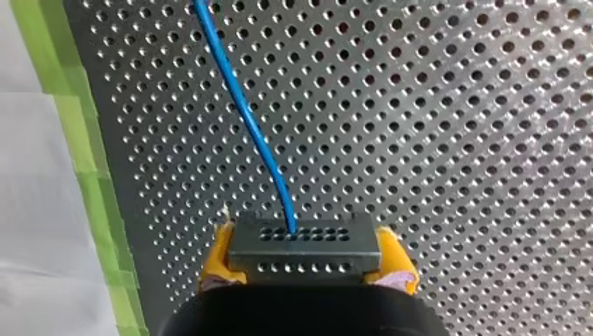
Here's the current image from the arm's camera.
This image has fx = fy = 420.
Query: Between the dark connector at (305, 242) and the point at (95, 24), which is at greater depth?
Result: The point at (95, 24).
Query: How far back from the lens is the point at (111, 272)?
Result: 0.499 meters.
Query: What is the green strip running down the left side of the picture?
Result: It is green tape.
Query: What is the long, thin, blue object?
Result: It is a cable or wire.
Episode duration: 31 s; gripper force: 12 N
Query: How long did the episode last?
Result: The episode lasted 31 s.
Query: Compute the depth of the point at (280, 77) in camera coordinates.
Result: 0.351 meters.
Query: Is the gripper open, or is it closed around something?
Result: Closed around something
